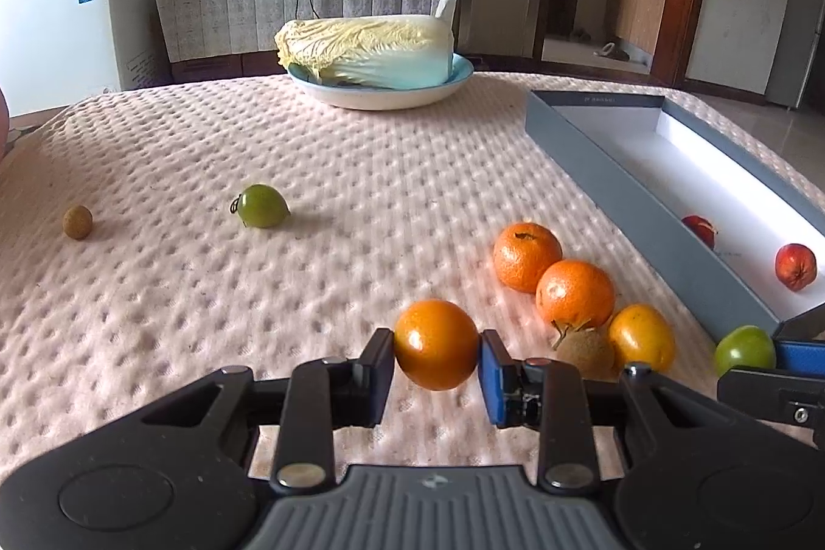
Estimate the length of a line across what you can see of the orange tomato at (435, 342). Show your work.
Actual span ≈ 3.1 cm
Edges: (435, 299), (435, 391)
Span in the image = 391 - 299 = 92 px
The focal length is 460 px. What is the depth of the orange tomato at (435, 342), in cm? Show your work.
Distance = focal length · actual span / span in the image = 460 · 3.1 / 92 = 15.5 cm
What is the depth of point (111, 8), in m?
1.177
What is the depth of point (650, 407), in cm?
7.8
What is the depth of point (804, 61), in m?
2.362
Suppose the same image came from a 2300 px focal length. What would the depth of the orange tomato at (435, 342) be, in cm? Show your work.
Distance = focal length · actual span / span in the image = 2300 · 3.1 / 92 = 77.5 cm
